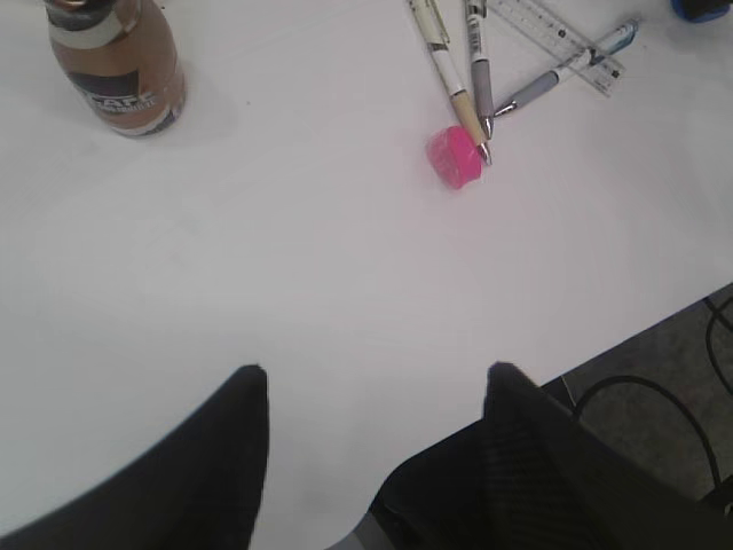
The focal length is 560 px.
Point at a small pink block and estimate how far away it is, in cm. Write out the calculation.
Location: (454, 155)
Edges: (439, 131), (469, 182)
Size in pixels = sqrt((469 - 439)^2 + (182 - 131)^2) = 59 px
Real size ≈ 3.9 cm
Distance = focal length * real size / size in pixels = 560 * 3.9 / 59 = 37.0 cm
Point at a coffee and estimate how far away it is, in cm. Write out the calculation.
Location: (115, 63)
Edges: (64, 72), (178, 57)
Size in pixels = sqrt((178 - 64)^2 + (72 - 57)^2) = 115 px
Real size ≈ 5.5 cm
Distance = focal length * real size / size in pixels = 560 * 5.5 / 115 = 26.8 cm
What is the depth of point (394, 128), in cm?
38.9
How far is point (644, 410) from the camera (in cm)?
135.0
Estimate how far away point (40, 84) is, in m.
0.346
